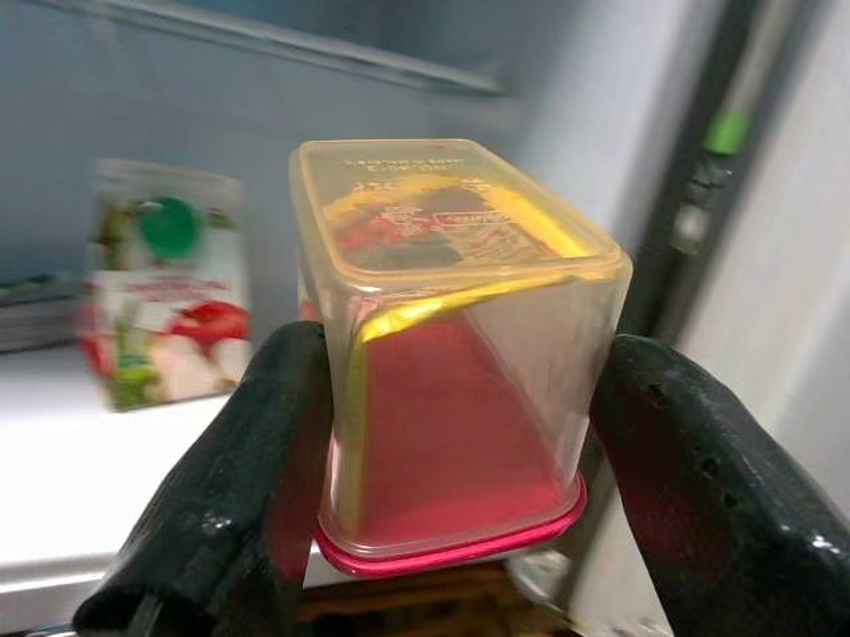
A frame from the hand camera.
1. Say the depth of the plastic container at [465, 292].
Looks like 8.3 cm.
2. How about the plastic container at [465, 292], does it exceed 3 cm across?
Yes.
